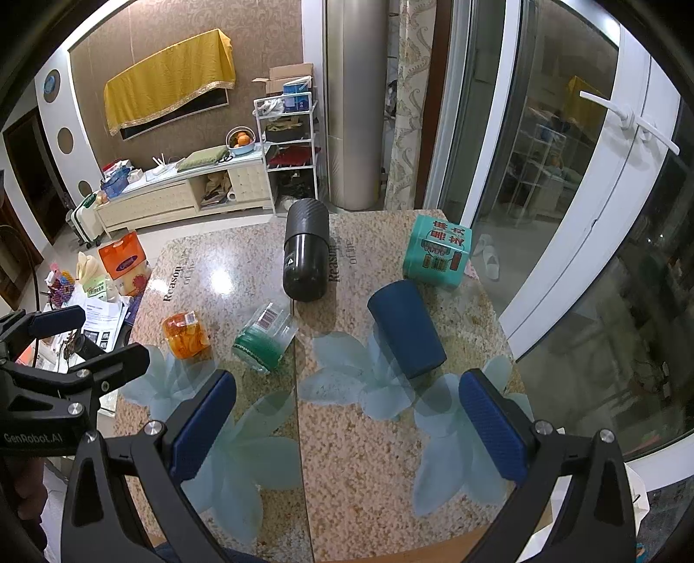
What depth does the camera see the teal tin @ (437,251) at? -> 0.367 meters.
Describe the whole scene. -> A gripper with dark blue pads reaches over a speckled table decorated with pale blue flowers, where several containers and packages are lying or standing. Behind it is a room with a long low cabinet, a white shelf rack and a yellow cloth hung on the wall. Glass doors with white frames are on the right.
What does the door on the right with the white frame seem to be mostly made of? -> Glass
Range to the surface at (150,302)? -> 0.417 meters.
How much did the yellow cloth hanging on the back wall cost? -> Can't tell from the photo.
